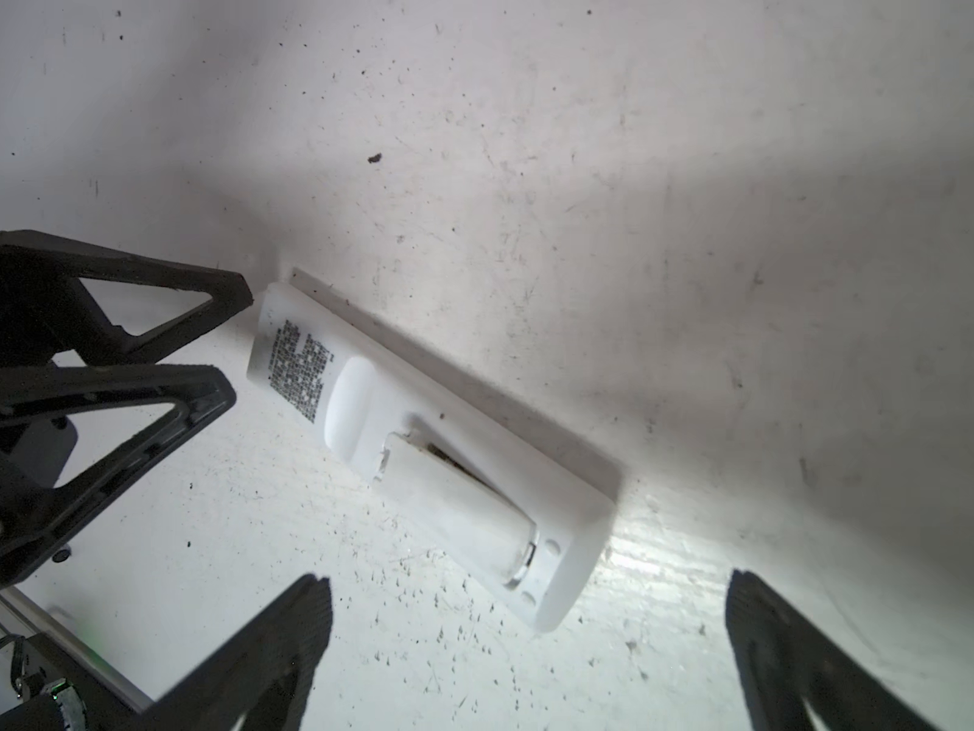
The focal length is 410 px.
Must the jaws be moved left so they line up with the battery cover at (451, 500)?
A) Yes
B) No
A

